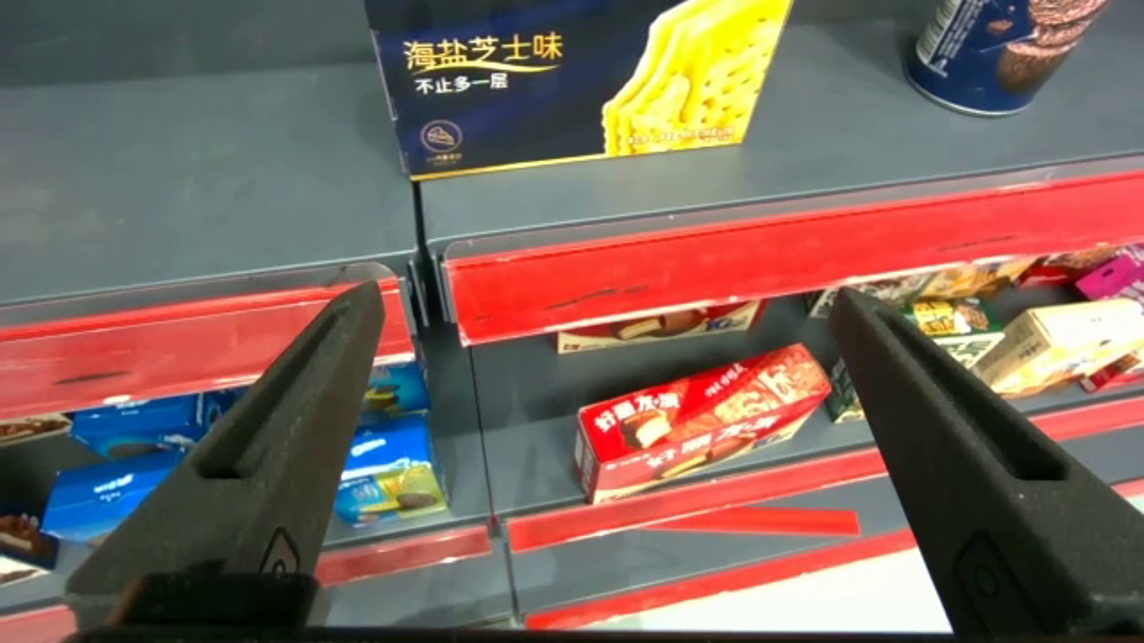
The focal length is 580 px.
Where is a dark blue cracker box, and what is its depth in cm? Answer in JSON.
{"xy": [29, 547], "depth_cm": 47.4}
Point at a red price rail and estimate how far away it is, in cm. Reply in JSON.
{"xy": [876, 184], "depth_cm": 24.4}
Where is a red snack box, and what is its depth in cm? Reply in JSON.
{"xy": [689, 422], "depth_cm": 48.2}
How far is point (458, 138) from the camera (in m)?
0.22
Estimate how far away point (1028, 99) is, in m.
0.27
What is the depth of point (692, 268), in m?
0.24
